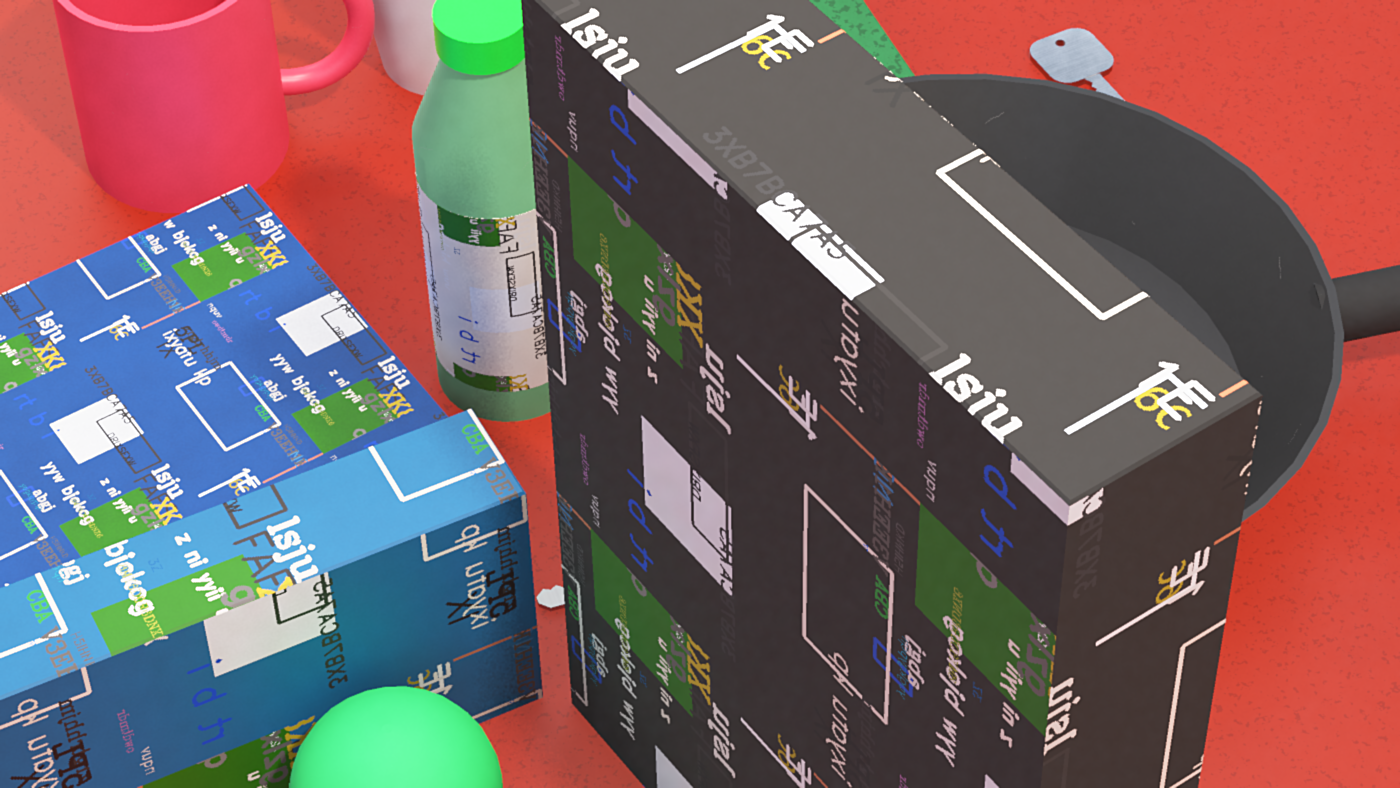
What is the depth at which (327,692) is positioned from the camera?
0.96 metres

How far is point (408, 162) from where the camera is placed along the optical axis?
1186 mm

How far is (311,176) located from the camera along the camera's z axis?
1182 millimetres

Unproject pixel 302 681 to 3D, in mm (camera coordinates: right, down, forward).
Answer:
(-117, 85, 953)

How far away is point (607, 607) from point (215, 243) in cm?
25.5

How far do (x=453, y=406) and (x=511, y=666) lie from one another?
13.5 cm

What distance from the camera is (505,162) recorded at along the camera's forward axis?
1014mm

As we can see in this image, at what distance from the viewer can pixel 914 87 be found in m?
1.15

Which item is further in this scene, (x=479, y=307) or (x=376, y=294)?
(x=376, y=294)

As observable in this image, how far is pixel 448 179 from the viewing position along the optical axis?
3.345 ft

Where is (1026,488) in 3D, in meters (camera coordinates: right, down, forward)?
(0.070, 0.020, 0.695)

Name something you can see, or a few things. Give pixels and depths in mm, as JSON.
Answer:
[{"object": "key", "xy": [1074, 60], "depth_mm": 1214}]

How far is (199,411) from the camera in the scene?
107.1 cm

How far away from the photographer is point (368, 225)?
3.819 ft

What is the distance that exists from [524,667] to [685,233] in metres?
0.25

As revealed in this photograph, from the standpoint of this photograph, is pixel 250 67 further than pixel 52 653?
Yes

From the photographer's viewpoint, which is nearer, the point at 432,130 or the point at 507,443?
the point at 432,130

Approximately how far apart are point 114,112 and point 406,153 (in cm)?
11.1
